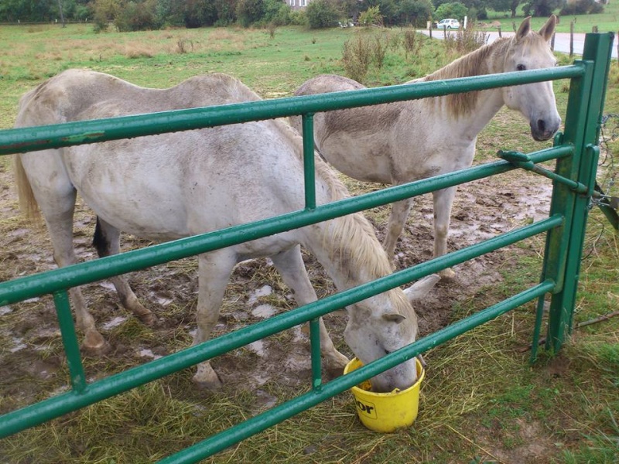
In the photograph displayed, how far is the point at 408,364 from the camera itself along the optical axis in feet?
7.28

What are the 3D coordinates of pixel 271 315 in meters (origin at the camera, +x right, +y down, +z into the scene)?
(-0.28, 0.60, 3.44)

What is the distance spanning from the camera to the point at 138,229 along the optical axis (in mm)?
2902

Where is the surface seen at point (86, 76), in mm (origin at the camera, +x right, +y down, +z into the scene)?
(-1488, -1034, 3160)

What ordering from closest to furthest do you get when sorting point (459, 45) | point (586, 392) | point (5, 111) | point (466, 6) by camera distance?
point (586, 392) → point (5, 111) → point (459, 45) → point (466, 6)

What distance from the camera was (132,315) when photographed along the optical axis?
11.3 ft

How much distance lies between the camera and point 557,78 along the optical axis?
1975 mm

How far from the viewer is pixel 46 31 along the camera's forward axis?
148ft

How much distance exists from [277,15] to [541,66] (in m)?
48.2

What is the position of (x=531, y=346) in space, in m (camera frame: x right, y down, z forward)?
(1.29, 0.67, 2.76)

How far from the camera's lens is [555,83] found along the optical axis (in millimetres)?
10453

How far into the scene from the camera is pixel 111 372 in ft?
9.52

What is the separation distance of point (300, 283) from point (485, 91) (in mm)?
1919

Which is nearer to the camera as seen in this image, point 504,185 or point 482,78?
point 482,78

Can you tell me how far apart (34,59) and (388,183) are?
23.9m

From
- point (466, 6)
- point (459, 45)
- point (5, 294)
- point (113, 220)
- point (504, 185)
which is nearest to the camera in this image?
point (5, 294)

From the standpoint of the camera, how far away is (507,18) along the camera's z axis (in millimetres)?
49406

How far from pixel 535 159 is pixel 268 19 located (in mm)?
50692

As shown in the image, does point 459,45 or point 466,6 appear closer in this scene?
point 459,45

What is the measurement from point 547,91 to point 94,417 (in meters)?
3.39

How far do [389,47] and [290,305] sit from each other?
53.0 feet

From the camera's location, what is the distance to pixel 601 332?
2.73 meters

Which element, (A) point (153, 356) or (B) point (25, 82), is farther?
(B) point (25, 82)
